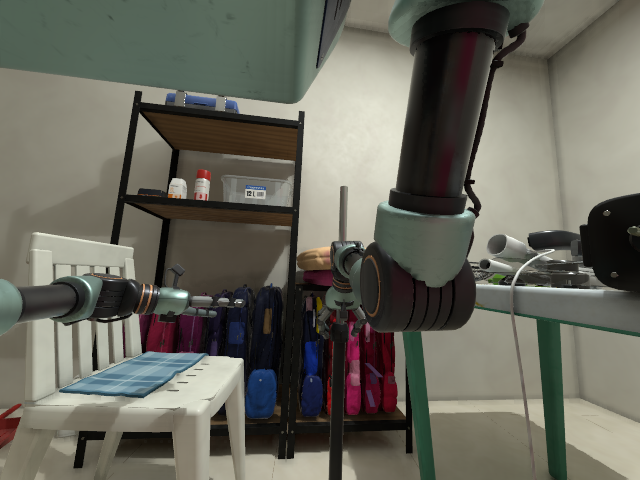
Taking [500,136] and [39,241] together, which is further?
[500,136]

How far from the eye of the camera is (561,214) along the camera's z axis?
190.6 centimetres

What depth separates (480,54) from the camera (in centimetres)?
18.4

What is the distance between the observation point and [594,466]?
3.501 feet

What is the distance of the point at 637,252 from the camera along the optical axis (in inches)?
12.02

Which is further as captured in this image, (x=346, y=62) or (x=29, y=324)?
(x=346, y=62)

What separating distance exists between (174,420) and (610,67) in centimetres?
292.7

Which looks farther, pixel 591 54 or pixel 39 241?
pixel 591 54

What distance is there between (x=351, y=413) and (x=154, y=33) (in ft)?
4.407

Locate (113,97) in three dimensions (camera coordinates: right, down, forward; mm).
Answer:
(-1300, -897, 1592)

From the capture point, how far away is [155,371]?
0.745 m

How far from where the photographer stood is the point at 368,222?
1.698m

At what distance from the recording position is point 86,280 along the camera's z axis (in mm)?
406

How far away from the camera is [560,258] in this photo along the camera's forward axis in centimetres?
185.2

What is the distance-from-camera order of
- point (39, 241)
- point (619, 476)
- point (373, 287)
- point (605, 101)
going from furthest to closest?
point (605, 101)
point (619, 476)
point (39, 241)
point (373, 287)

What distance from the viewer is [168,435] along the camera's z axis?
0.994 m

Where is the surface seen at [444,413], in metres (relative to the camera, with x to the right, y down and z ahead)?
(0.712, 0.992, 1.445)

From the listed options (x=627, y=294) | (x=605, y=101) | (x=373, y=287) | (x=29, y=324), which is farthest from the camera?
(x=605, y=101)

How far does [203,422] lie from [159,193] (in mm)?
1013

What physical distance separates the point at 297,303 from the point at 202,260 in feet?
2.457

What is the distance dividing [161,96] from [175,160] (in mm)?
459

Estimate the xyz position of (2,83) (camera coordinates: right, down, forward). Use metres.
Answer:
(-1.906, -0.940, 1.518)

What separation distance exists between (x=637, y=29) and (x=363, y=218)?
6.590 ft
